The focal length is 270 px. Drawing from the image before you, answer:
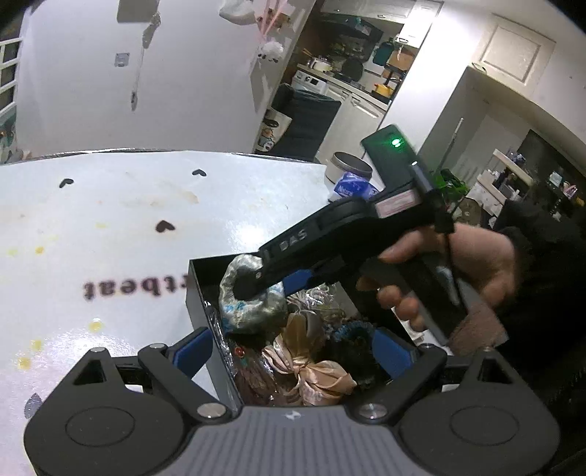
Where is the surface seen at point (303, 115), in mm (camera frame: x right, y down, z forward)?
(59, -776, 1245)

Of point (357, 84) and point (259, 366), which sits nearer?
point (259, 366)

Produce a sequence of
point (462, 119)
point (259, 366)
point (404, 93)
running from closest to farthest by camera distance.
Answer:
1. point (259, 366)
2. point (462, 119)
3. point (404, 93)

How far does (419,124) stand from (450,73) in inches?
18.12

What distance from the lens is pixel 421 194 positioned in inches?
6.52

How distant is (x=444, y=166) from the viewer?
1.77 m

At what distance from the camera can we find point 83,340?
0.694 feet

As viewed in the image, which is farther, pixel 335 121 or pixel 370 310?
pixel 335 121

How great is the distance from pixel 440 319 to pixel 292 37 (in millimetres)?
1224

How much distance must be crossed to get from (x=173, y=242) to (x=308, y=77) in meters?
2.99

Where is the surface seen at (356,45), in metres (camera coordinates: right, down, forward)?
(0.749, -2.572, 2.326)

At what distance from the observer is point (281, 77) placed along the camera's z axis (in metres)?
1.01

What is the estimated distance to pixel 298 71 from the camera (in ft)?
8.54

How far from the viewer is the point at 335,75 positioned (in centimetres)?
229.4

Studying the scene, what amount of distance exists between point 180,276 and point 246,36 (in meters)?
1.04

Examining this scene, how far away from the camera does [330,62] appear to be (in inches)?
100.05

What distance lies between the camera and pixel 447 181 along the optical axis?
1641mm

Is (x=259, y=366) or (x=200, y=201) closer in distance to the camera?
(x=259, y=366)

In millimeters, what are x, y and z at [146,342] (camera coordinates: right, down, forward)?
(-149, 77, 244)

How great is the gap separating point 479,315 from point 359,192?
422 mm

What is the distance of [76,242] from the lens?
0.28 metres

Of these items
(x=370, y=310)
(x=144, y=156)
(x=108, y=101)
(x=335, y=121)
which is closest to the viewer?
(x=370, y=310)

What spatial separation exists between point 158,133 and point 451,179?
1.86 m
